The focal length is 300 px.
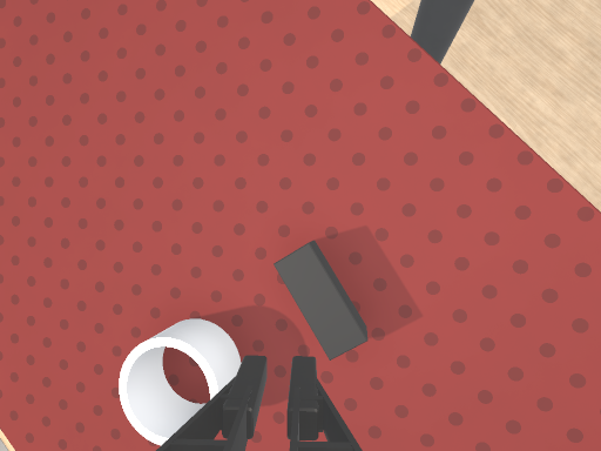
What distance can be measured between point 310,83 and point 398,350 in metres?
0.247

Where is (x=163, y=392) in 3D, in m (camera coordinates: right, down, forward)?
(-0.132, 0.161, 0.291)

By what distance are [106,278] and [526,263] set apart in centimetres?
39.0

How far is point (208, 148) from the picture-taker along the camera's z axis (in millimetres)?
290

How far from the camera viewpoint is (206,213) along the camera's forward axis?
0.292m

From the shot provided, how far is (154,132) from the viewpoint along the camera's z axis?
0.987ft

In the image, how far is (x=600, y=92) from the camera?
0.931 metres

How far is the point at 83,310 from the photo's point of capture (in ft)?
1.047

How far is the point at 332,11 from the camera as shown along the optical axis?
267mm

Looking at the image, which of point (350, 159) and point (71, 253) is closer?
point (350, 159)

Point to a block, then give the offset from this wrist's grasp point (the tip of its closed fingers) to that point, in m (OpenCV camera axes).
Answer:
(322, 300), offset (0.024, 0.008, 0.130)

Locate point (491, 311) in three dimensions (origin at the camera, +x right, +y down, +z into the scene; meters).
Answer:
(0.156, 0.071, 0.247)

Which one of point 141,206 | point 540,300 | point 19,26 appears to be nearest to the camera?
point 540,300

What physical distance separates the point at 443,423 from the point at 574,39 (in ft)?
4.105

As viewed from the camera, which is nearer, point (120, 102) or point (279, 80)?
point (279, 80)

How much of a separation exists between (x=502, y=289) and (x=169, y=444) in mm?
264

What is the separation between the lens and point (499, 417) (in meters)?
0.247

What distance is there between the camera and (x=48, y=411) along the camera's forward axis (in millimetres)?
329
